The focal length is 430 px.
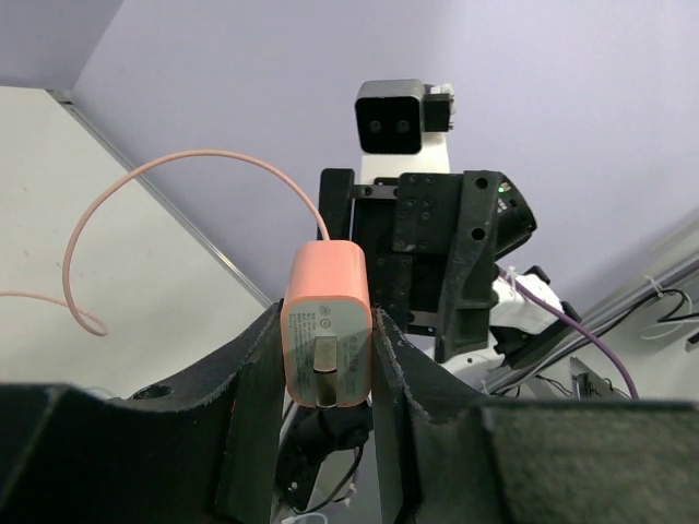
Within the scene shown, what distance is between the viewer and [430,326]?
0.274 m

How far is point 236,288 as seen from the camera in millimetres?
807

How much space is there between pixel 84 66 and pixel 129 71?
0.305 ft

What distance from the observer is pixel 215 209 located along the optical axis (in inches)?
34.16

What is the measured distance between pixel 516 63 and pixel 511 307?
0.433 metres

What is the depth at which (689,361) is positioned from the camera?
86.5cm

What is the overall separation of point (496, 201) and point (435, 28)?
571 mm

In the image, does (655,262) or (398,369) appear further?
(655,262)

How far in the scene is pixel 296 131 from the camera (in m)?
0.788

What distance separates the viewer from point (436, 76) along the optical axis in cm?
71.0

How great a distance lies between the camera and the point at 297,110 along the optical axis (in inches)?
30.54

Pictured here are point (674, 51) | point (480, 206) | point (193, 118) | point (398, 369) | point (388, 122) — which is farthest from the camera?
point (193, 118)

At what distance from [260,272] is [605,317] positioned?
0.670m

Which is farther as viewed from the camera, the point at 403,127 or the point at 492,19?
the point at 492,19

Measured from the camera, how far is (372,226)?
27.9 centimetres

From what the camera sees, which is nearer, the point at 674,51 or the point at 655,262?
the point at 674,51

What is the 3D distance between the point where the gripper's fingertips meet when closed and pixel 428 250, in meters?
0.129

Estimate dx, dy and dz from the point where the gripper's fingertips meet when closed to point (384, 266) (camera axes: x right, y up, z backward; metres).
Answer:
(0.029, 0.016, -0.121)

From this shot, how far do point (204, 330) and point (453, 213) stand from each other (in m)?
0.523

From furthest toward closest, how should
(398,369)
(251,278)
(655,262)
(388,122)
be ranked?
(251,278), (655,262), (388,122), (398,369)

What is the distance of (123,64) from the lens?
2.649 feet

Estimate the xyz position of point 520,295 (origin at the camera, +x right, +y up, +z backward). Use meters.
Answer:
(0.193, -0.034, -0.477)

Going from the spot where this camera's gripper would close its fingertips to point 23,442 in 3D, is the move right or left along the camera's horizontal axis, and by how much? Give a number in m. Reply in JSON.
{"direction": "left", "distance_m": 0.019}

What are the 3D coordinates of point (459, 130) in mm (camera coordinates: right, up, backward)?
(191, 231, -732)

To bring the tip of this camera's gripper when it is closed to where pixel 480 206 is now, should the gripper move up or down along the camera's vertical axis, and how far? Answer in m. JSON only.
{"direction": "up", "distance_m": 0.050}

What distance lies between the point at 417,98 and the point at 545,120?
54.4 centimetres

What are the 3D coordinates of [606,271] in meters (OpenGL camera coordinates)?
(0.466, -0.012, -0.763)
